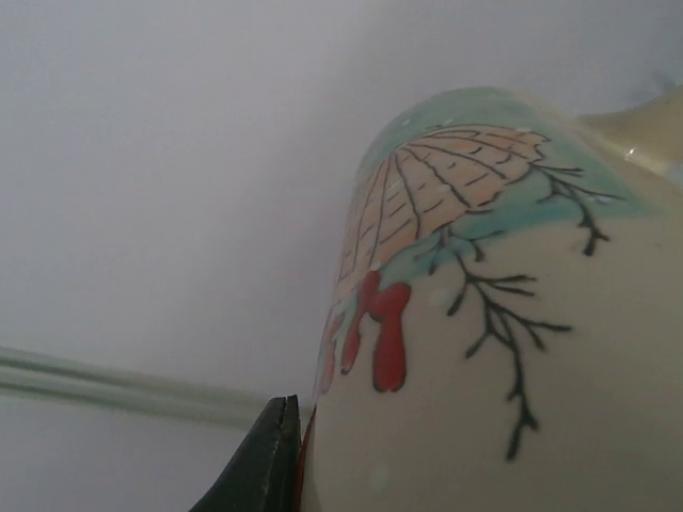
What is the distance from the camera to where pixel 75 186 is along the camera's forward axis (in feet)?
1.123

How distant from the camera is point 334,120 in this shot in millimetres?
384

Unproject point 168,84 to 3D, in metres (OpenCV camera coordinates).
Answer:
(-0.124, -0.122, 0.320)

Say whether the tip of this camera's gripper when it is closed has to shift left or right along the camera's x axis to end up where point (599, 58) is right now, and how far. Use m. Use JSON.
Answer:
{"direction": "right", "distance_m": 0.244}

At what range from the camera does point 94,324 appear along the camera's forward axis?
0.431 metres

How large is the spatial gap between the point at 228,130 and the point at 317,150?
0.079 m

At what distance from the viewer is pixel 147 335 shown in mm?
464

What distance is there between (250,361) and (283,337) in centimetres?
5.0

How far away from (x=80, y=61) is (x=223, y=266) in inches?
8.33

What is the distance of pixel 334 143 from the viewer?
1.310 feet

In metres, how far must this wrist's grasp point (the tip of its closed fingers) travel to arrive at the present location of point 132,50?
0.299

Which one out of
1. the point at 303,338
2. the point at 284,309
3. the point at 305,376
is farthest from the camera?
the point at 305,376

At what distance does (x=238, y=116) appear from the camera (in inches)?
13.91

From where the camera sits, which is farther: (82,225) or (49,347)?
(49,347)

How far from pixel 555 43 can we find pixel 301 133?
0.240 metres

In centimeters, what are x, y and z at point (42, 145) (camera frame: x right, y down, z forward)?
(-21.5, -7.9, 31.6)

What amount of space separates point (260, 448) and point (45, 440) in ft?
1.405

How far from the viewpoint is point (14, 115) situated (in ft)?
0.978

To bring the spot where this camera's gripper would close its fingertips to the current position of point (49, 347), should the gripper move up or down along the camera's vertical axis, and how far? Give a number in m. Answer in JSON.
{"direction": "down", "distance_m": 0.055}

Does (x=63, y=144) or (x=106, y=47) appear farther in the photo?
(x=63, y=144)

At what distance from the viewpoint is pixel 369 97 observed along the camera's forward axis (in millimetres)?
383

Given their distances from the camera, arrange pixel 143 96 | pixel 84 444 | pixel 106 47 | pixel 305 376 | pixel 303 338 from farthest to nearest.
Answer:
pixel 305 376 → pixel 303 338 → pixel 84 444 → pixel 143 96 → pixel 106 47

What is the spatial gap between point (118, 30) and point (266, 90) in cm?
10.7

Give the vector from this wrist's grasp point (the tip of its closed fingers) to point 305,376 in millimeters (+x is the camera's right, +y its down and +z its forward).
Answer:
(-44, 122, 507)

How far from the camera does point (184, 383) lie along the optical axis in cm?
51.9

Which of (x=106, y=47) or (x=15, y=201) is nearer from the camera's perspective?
(x=106, y=47)

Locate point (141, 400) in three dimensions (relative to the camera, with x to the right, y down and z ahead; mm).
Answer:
(-214, 154, 478)
